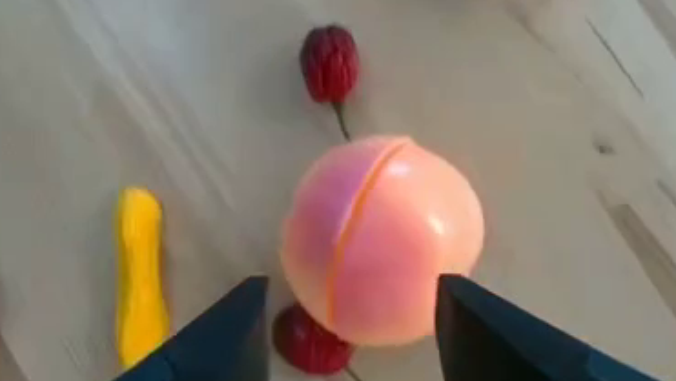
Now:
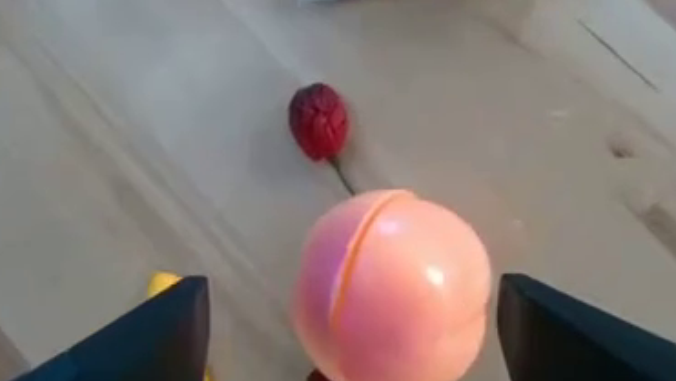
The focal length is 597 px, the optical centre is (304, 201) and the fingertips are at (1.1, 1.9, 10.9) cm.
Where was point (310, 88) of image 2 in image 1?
[328, 29]
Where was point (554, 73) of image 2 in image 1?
[557, 65]
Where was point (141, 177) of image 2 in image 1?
[129, 91]
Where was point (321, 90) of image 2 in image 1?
[340, 32]
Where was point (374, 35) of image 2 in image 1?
out of view
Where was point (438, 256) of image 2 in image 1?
[440, 205]
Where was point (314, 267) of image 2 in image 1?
[318, 202]
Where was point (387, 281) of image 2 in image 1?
[393, 224]
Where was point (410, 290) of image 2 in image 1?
[414, 235]
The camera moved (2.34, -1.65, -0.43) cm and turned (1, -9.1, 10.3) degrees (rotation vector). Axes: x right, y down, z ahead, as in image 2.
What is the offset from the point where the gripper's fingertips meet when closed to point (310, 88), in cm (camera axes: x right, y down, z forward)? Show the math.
In image 1: (328, 29)
Lens distortion: small
With the camera's turn undone = (328, 29) rotated by (-1, 9.1, -10.3) degrees = (393, 28)
Disparity in x = 393 - 310 = 83 px
Pixels from centre = 393 - 304 = 89 px
Depth = (focal length * move right - pixels from centre * move ahead) / disparity = (597 * 2.34 - 89 * (-0.43)) / 83 = (1396.98 - (-38.27)) / 83 = 1435.25 / 83 = 17.3 cm
Right of the camera = (x - centre x) * depth / focal length = (310 - 304) * 17.3 / 597 = 0.2 cm
Down from the camera = (y - centre y) * depth / focal length = (88 - 201) * 17.3 / 597 = -3.3 cm
From the fingertips = (right, down, depth) - fingertips = (0.2, -3.3, 17.3) - (1.1, 1.9, 10.9) = (-0.9, -5.2, 6.4) cm
Between the fingers? no
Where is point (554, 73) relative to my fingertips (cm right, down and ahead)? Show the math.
In image 1: (557, 65)
Lens distortion: small
With the camera's turn undone = (557, 65) rotated by (-1, 9.1, -10.3) degrees = (645, 10)
Disparity in x = 645 - 554 = 91 px
Pixels from centre = 645 - 304 = 341 px
Depth = (focal length * move right - pixels from centre * move ahead) / disparity = (597 * 2.34 - 341 * (-0.43)) / 91 = (1396.98 - (-146.63)) / 91 = 1543.61 / 91 = 17.0 cm
Right of the camera = (x - centre x) * depth / focal length = (554 - 304) * 17.0 / 597 = 7.1 cm
Down from the camera = (y - centre y) * depth / focal length = (73 - 201) * 17.0 / 597 = -3.6 cm
From the fingertips = (right, down, depth) - fingertips = (7.1, -3.6, 17.0) - (1.1, 1.9, 10.9) = (6.0, -5.5, 6.1) cm
Between the fingers? no
